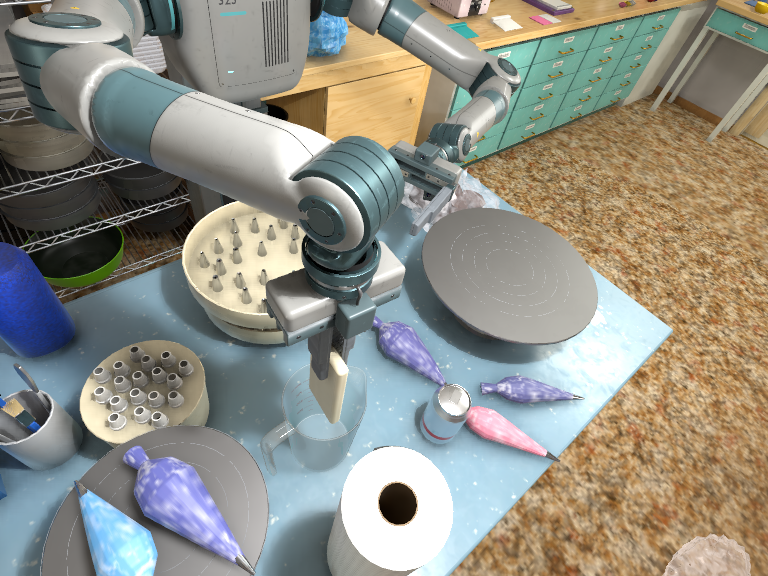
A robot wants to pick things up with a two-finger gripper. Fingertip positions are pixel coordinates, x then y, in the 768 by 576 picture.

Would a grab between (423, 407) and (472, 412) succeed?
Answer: Yes

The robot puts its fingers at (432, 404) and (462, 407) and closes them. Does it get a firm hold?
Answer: No

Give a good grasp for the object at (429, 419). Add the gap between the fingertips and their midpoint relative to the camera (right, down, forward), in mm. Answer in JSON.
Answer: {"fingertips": [[426, 394], [471, 425]], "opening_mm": 87, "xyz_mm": [106, 200, 711]}

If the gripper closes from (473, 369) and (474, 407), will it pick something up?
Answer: No

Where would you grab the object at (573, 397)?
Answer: [[535, 377], [542, 415]]

